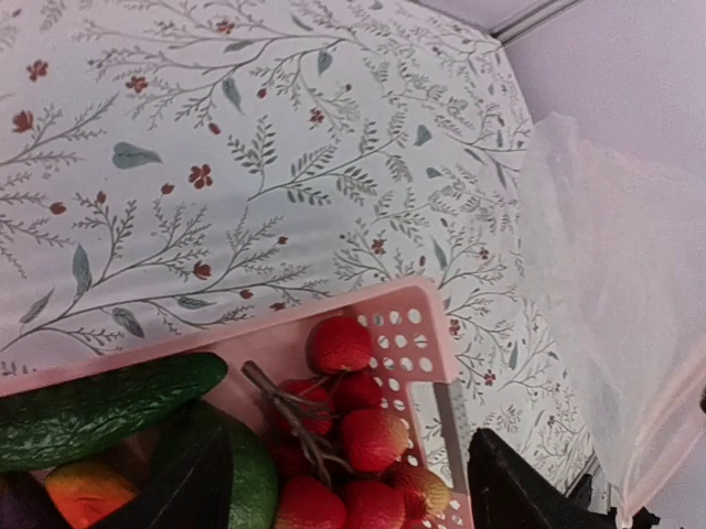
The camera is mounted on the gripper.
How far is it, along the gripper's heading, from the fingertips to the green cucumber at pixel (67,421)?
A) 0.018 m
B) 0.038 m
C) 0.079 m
A
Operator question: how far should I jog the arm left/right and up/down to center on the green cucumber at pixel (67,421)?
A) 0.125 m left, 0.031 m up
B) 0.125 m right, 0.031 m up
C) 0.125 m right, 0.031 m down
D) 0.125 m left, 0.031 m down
D
